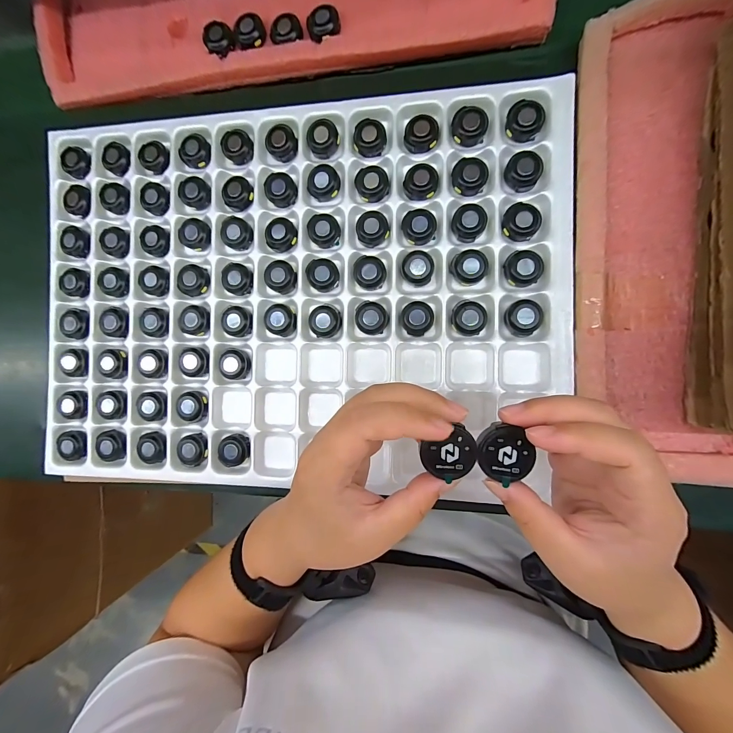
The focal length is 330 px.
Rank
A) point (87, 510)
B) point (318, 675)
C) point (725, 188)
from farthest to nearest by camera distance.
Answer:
point (87, 510), point (725, 188), point (318, 675)

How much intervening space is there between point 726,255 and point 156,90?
524mm

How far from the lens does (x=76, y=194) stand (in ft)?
1.123

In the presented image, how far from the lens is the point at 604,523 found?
0.162 m

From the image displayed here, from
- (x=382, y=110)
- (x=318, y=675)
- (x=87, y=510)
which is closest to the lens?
(x=318, y=675)

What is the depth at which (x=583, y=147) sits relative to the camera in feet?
0.881

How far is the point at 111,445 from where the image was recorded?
0.332 meters

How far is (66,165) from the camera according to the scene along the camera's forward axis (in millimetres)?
343

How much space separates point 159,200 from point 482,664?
1.515 feet

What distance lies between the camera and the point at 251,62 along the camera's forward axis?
1.045 ft

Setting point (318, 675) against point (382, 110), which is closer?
point (318, 675)

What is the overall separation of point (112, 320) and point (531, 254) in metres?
0.405

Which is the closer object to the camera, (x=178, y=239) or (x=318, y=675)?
(x=318, y=675)

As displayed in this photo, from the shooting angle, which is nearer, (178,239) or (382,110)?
(382,110)

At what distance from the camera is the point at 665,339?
265 mm

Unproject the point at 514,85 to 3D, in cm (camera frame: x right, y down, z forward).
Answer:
(12.5, -23.7, 27.9)

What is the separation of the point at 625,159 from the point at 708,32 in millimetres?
114

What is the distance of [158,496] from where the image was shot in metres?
0.844

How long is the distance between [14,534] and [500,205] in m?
0.897

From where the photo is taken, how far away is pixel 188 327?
32.3cm

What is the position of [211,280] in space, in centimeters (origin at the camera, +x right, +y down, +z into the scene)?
(-15.2, -8.5, 32.4)

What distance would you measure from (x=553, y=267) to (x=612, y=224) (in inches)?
2.36

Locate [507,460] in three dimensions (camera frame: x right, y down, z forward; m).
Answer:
(0.074, 0.049, 0.174)
